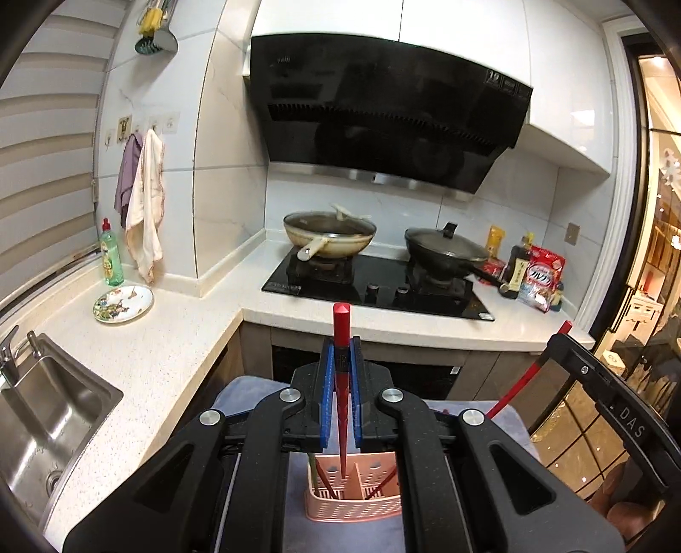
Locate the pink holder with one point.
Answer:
[353,506]

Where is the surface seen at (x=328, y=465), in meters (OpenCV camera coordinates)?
(-0.016, 0.234, 0.262)

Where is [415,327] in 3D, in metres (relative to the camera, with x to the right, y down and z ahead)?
(0.205, 0.144, 0.697)

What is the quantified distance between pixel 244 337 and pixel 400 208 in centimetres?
83.8

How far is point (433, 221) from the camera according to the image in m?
1.138

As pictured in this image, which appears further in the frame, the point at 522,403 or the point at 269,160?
the point at 269,160

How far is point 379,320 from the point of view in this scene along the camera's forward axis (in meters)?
0.712

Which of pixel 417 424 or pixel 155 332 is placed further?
pixel 155 332

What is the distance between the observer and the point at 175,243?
62.0cm

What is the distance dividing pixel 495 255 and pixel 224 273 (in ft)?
3.898

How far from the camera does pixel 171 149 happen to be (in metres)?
0.517

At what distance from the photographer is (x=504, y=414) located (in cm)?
47.8

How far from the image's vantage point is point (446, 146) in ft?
2.760

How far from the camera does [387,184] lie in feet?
3.420

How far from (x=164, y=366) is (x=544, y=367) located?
1.184 m

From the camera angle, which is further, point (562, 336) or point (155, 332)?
point (155, 332)

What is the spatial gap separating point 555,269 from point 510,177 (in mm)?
495

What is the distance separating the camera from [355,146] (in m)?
0.917

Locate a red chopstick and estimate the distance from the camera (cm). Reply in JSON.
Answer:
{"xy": [341, 323], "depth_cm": 11.2}
